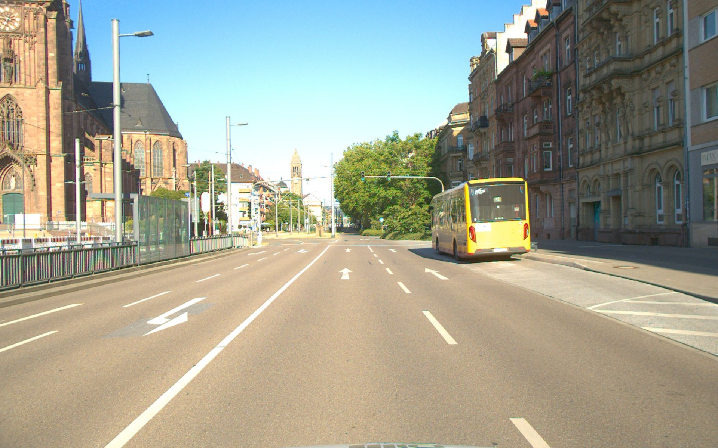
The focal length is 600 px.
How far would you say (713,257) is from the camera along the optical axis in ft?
68.2

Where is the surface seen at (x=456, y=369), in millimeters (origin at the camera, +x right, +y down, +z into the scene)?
(994, 1539, 6539)

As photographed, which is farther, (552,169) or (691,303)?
(552,169)

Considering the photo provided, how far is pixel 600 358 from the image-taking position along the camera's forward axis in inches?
276

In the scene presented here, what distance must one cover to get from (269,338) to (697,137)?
85.7ft

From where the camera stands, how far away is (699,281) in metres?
13.9

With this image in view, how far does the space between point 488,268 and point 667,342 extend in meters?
13.5

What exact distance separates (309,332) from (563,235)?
3957 cm

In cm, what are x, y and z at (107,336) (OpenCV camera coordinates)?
(-385, 166, 904)

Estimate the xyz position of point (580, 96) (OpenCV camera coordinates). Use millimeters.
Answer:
(14856, -8114, 41592)

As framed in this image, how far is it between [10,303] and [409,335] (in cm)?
989

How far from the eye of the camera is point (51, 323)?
10.7 metres

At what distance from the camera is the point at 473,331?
8.72 metres

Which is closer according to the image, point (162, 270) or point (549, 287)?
point (549, 287)

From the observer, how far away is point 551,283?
15.6 metres

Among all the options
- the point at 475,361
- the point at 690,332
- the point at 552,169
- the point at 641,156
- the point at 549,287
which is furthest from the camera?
the point at 552,169

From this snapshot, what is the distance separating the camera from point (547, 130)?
4636cm

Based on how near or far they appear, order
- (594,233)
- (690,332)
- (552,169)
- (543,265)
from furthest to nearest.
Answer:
(552,169) → (594,233) → (543,265) → (690,332)

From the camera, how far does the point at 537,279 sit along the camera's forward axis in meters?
16.7

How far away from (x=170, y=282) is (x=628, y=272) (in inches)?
527

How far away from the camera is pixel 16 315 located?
39.8 feet

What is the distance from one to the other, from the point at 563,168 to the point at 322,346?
132 feet

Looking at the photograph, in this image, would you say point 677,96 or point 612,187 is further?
point 612,187
